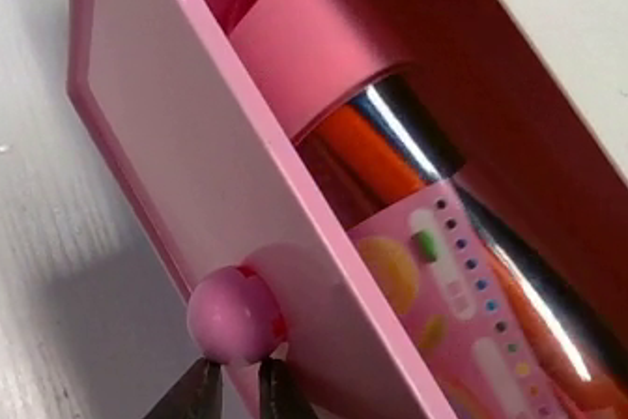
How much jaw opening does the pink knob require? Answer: 0.7 inches
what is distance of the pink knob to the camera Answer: 5.2 inches
